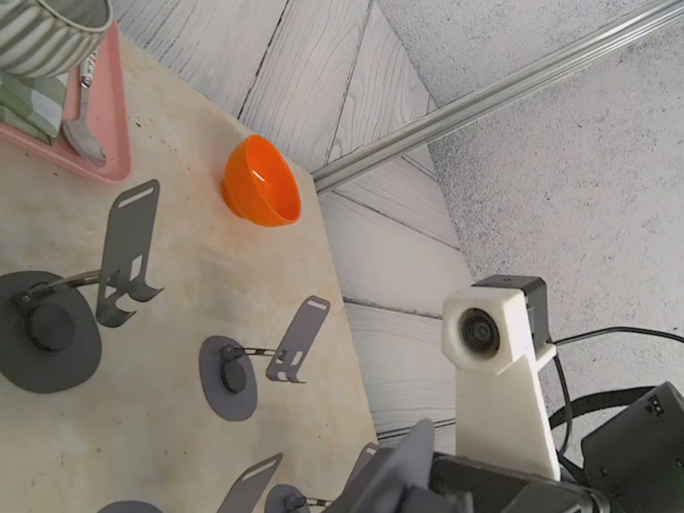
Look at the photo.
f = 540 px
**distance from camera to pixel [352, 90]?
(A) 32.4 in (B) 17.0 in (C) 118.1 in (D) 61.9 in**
(A)

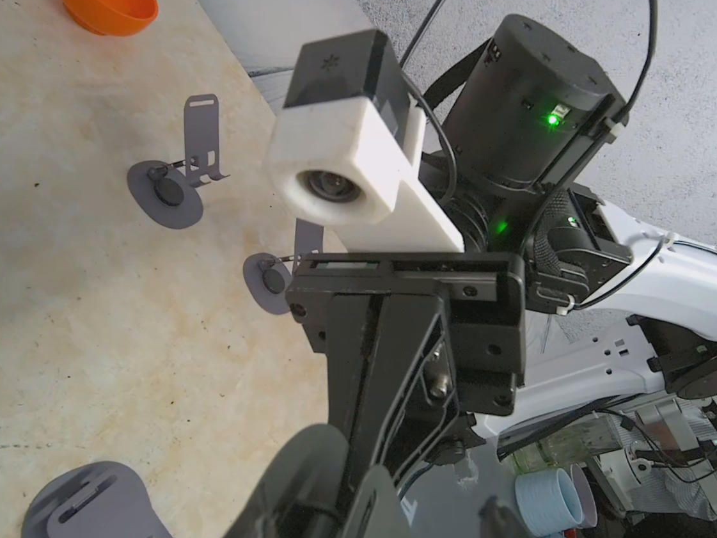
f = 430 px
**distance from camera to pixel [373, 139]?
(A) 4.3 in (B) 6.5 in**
(A)

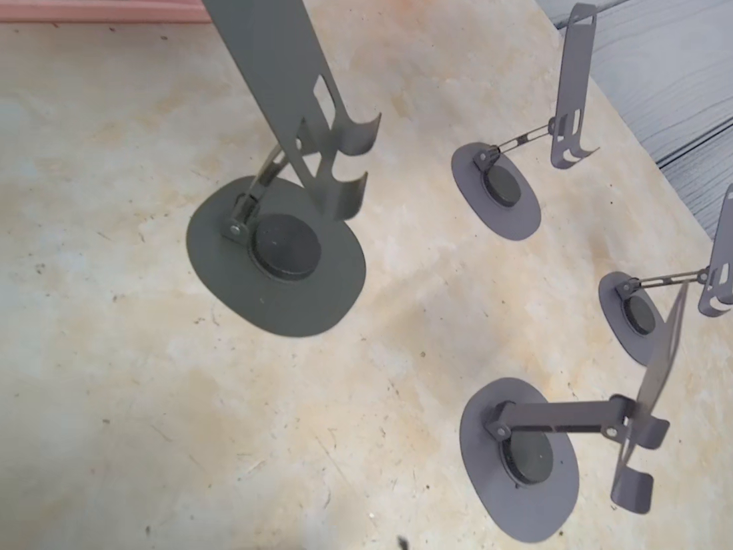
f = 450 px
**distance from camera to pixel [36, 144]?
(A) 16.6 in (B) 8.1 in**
(B)

